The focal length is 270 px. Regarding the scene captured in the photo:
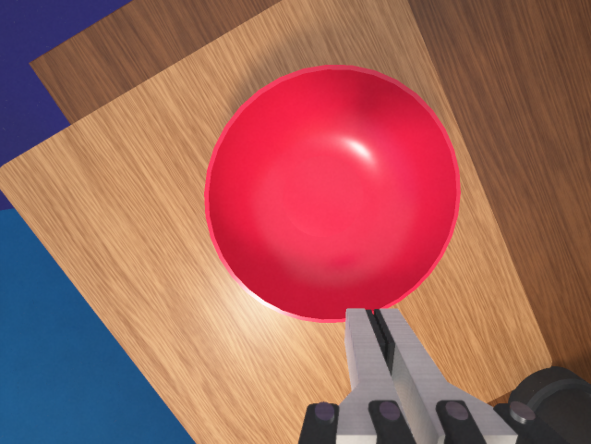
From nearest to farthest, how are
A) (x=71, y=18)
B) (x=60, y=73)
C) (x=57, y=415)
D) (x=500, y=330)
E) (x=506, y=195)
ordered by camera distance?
(x=60, y=73)
(x=506, y=195)
(x=500, y=330)
(x=57, y=415)
(x=71, y=18)

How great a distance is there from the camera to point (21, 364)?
16.43 inches

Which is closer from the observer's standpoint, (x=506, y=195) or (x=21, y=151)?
(x=506, y=195)

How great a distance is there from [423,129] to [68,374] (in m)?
0.646

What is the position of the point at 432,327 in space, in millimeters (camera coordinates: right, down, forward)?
(143, 111, 286)

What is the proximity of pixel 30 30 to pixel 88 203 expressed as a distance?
3.527 ft

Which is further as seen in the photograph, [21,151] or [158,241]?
[21,151]

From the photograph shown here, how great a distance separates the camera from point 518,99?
0.822 ft

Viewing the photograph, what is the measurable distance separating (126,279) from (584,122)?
45.8 centimetres

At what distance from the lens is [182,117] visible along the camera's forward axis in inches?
9.31

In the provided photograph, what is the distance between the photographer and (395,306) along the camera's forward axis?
28.0 cm

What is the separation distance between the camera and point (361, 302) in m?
0.226

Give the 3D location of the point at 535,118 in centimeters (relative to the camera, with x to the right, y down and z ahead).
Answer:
(22.3, -9.6, 25.4)

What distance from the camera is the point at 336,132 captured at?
23.6 centimetres

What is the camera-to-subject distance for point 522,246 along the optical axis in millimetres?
277

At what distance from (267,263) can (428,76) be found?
0.217 m

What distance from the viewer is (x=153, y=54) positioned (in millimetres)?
228
